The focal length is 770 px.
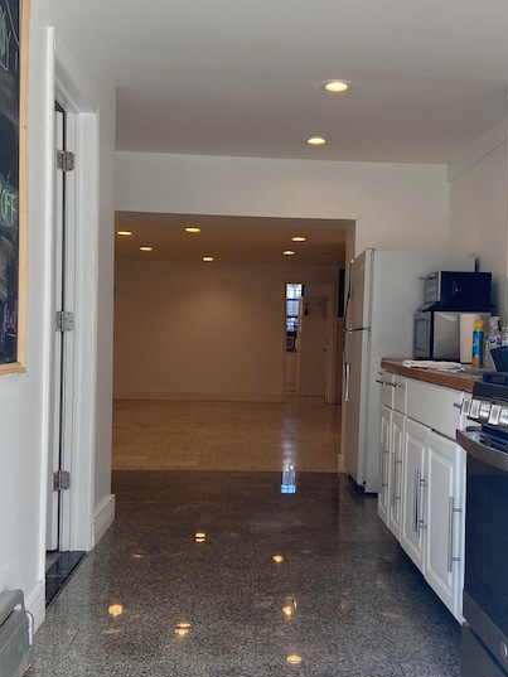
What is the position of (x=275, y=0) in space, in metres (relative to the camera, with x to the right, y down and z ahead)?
(0.09, -1.35, 3.11)

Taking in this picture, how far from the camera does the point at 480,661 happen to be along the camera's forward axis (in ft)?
6.38

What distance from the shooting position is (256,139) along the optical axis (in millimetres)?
5324

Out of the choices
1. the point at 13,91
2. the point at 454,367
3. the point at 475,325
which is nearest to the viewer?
the point at 13,91

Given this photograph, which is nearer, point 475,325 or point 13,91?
point 13,91

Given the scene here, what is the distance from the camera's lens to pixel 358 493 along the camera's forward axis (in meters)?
5.14

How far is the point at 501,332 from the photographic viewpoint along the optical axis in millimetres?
3713

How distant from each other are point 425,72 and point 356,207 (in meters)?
2.10

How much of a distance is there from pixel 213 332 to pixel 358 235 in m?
7.12

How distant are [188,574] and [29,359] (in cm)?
126

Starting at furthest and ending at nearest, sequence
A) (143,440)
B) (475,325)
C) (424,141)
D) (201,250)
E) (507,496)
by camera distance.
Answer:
(201,250) → (143,440) → (424,141) → (475,325) → (507,496)

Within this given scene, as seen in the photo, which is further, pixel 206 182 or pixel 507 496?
pixel 206 182

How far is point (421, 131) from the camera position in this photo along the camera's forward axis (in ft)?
16.2

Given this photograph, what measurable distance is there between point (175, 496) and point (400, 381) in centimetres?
190

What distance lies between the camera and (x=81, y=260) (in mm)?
3657

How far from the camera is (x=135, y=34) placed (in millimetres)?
3550

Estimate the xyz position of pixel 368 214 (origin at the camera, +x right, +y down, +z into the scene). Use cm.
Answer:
(89, -95, 591)

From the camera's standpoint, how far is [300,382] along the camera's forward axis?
1405 centimetres

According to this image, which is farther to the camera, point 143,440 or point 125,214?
point 143,440

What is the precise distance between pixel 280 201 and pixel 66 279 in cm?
264

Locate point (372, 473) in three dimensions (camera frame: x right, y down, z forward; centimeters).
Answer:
(79, 90, 508)

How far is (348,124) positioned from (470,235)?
1.20m

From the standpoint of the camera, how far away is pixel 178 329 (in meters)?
12.8
